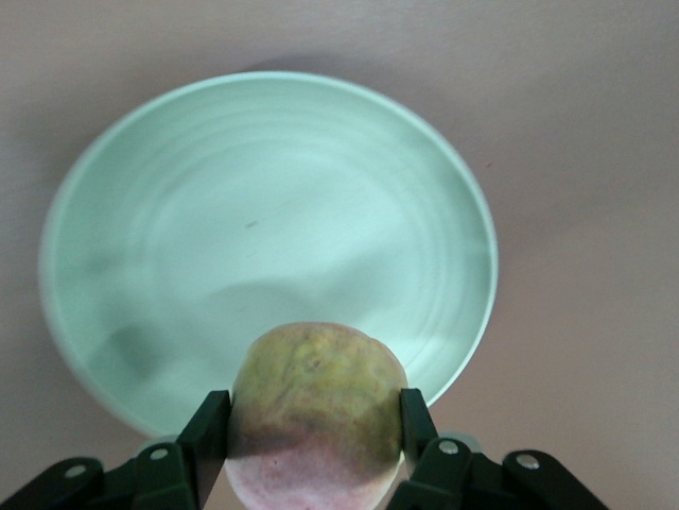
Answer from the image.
The depth gap between the peach at [316, 409] and the farther green plate at [265, 234] is 3.4 in.
The range from the camera to pixel [277, 184] is 8.1 in.
Checking pixel [470, 301] against pixel [243, 457], the one with less depth is pixel [243, 457].
Of pixel [651, 201] and pixel [486, 84], the one in front from the camera's view is pixel [486, 84].
The Euclidean distance from the peach at [316, 409] to the green plate at [265, 234] measures 4.4 in.
